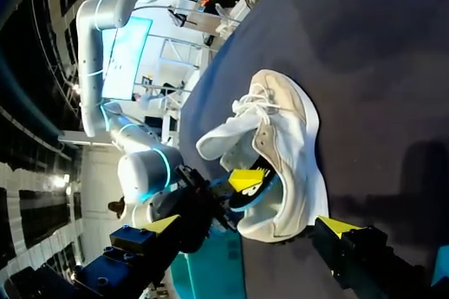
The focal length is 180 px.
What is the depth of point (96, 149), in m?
5.044
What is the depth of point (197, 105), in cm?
79.9
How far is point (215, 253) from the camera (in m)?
0.373
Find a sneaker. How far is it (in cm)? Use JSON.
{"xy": [274, 124], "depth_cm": 23.4}
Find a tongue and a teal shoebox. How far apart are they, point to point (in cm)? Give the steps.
Tongue: at (214, 143), depth ≈ 21.7 cm
Teal shoebox: at (207, 276), depth ≈ 34.4 cm
Gap in the image plane ≈ 30.5 cm
Depth gap = 34.4 - 21.7 = 12.7 cm
Total distance = √(gap in the image plane² + depth gap²) = √(30.5² + 12.7²) = 33.0 cm
